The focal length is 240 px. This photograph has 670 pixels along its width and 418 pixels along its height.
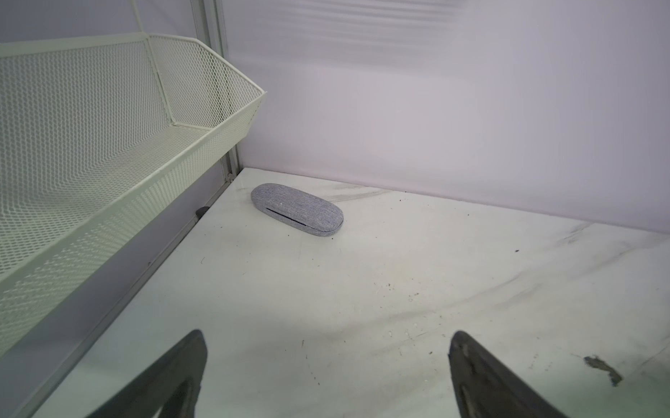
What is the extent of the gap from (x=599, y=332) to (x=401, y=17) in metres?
0.470

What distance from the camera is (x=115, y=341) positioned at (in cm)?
24.6

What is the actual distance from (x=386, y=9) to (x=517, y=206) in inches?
16.84

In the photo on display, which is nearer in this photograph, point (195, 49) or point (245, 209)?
point (195, 49)

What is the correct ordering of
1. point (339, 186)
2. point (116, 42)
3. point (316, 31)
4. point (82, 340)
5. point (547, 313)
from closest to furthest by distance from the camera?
point (116, 42) < point (82, 340) < point (547, 313) < point (316, 31) < point (339, 186)

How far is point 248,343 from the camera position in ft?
0.837

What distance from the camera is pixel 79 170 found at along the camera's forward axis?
0.709ft

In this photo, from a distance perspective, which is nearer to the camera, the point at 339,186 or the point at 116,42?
the point at 116,42

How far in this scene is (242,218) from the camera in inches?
15.64

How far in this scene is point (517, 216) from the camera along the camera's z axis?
1.525 ft

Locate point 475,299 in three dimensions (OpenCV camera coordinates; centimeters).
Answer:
(18.0, 10.8, 31.7)

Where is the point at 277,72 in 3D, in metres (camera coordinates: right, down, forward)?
(-0.104, -0.231, 0.438)

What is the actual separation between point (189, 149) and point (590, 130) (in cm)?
59.4

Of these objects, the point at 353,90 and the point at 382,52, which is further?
the point at 353,90

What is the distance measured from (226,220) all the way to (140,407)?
35.2 cm

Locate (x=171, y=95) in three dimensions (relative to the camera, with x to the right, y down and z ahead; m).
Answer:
(-0.198, -0.129, 0.290)

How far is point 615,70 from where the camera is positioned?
37.1 centimetres

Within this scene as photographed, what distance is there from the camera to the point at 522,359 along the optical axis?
0.873 ft

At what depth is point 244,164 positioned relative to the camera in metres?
0.550

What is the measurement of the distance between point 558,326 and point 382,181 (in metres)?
0.334

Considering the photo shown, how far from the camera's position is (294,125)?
48.5 cm

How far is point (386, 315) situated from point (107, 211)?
0.271 metres

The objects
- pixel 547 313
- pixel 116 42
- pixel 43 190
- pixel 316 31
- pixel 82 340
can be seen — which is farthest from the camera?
pixel 316 31
